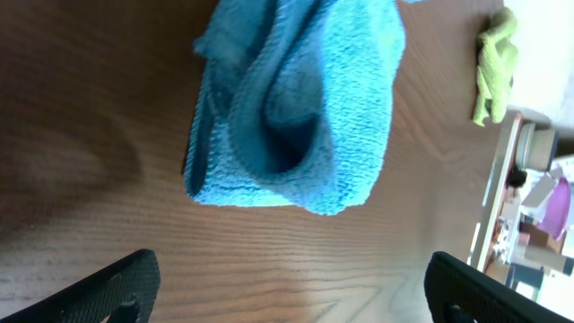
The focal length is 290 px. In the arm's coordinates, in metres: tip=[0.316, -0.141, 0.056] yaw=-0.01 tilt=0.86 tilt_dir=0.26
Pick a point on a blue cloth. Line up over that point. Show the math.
Blue cloth: pixel (291, 126)
Going straight down, the gripper lands at: (179, 207)
Gap right in the picture ~ 0.027 m
Gap up in the picture ~ 0.041 m
Picture right, in the arm's axes = (cos(yaw), sin(yaw)) = (cos(-0.01), sin(-0.01)) = (1.000, -0.010)
Picture up, in the arm's axes = (-sin(yaw), cos(yaw)) = (0.010, 1.000)
Move = gap right * picture right + gap up * picture up = 0.027 * (1.000, -0.010) + 0.041 * (0.010, 1.000) = (0.027, 0.041) m
Target = tip + move = (0.316, -0.141) + (0.027, 0.041) = (0.343, -0.100) m
Length of the move = sqrt(0.027**2 + 0.041**2) = 0.049 m
Lined up already (within 0.02 m)? 0.049 >= 0.02, so no
